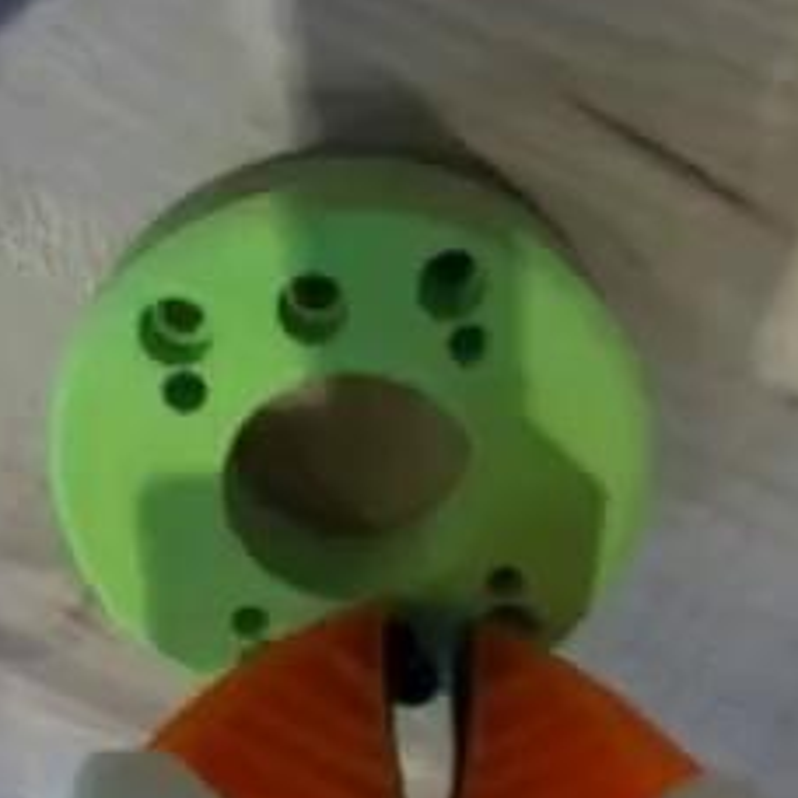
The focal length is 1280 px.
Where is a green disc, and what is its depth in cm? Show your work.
Pixel: (362, 271)
Opposite edges: (55, 435), (637, 380)
Apparent span = sqrt((637 - 55)**2 + (435 - 380)**2) = 585 px
Physical span ~ 8.3 cm
Distance = focal length * physical span / apparent span = 1280 * 8.3 / 585 = 18.2 cm
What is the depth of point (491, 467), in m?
0.186
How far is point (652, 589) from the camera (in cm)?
22.2
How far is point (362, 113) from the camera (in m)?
0.178
